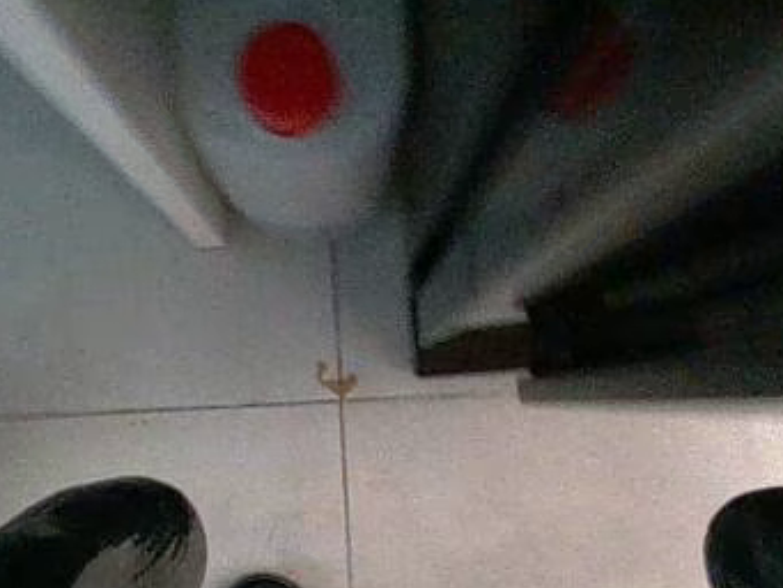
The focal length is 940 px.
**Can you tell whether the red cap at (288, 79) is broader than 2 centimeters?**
yes

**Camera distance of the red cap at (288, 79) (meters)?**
0.40 meters

